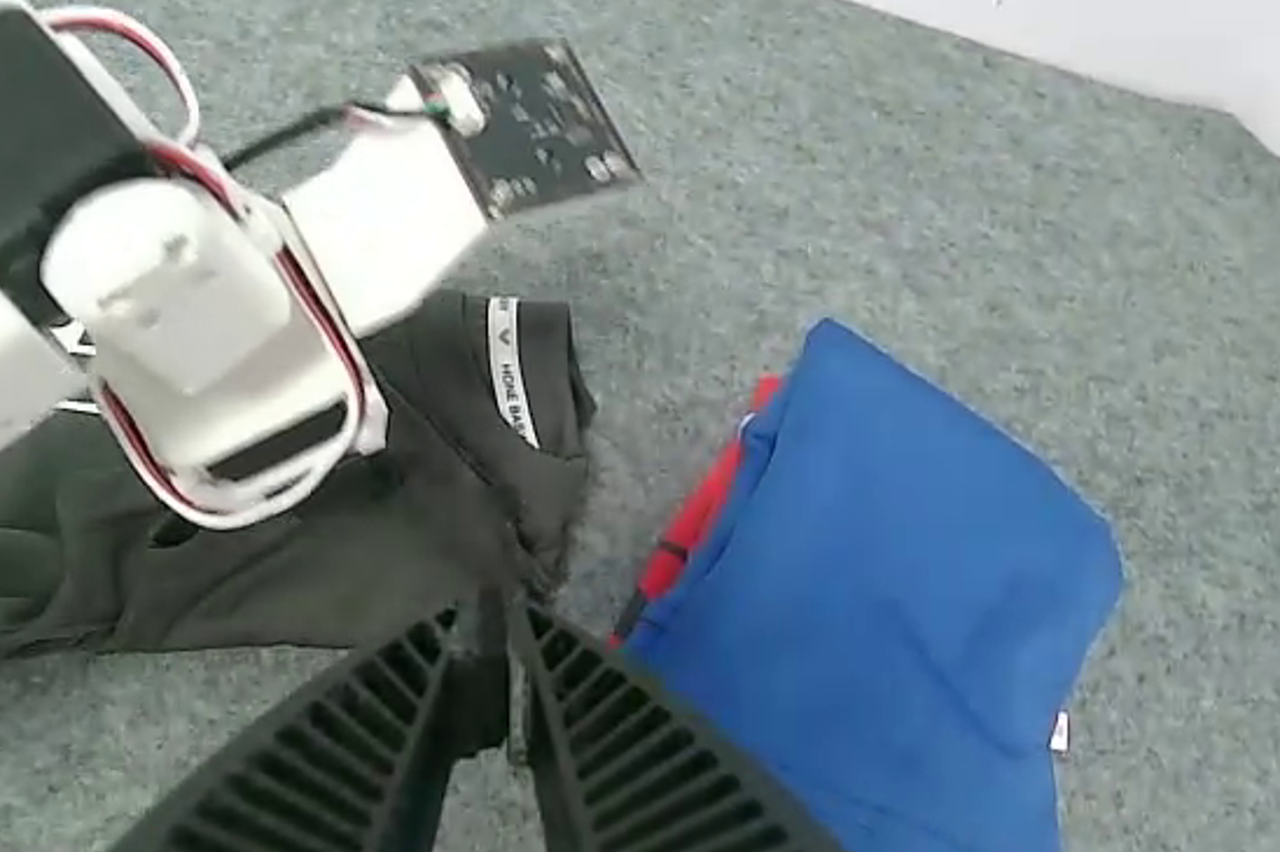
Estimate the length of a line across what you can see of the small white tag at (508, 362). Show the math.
Real size ≈ 5.4 cm
Endpoints: (498, 296), (519, 435)
Size in pixels = √((519 − 498)² + (435 − 296)²) = 141 px
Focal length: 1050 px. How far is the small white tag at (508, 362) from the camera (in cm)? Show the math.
Depth = focal length × real size / size in pixels = 1050 × 5.4 / 141 = 40.2 cm
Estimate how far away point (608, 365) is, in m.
0.400
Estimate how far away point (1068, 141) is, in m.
0.539
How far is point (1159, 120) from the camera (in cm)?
56.9
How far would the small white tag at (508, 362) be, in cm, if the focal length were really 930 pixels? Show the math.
Depth = focal length × real size / size in pixels = 930 × 5.4 / 141 = 35.6 cm
